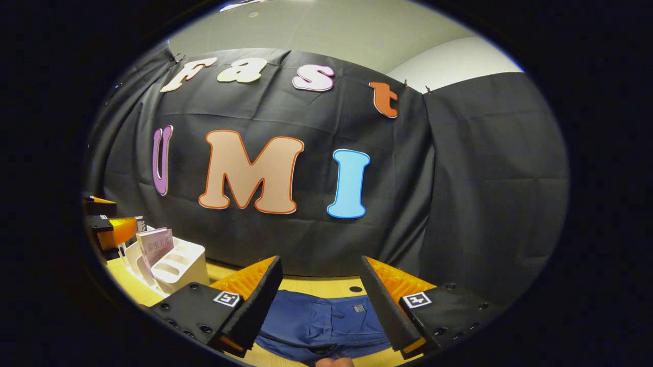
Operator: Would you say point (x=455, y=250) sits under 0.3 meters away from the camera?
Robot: no
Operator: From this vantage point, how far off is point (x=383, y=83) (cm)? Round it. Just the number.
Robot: 82
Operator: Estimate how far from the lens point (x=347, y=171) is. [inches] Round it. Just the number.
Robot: 28
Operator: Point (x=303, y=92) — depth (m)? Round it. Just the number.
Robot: 0.65
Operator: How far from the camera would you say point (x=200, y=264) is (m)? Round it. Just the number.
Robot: 0.34
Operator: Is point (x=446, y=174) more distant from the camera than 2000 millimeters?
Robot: no
